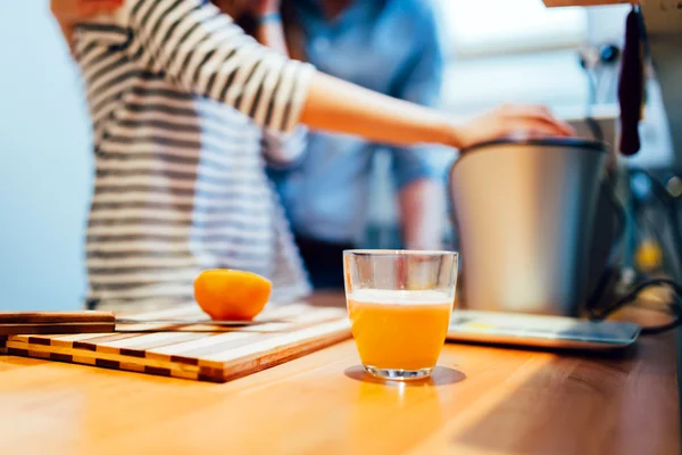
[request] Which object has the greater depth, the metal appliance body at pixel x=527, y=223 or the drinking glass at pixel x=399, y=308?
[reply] Probably the metal appliance body.
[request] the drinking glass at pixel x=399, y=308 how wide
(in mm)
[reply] Just about 79 mm.
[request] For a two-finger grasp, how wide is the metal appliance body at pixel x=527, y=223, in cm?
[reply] Just about 18.4 cm.
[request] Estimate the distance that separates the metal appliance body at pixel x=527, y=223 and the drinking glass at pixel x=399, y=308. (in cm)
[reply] Around 33.9 cm, point to point.
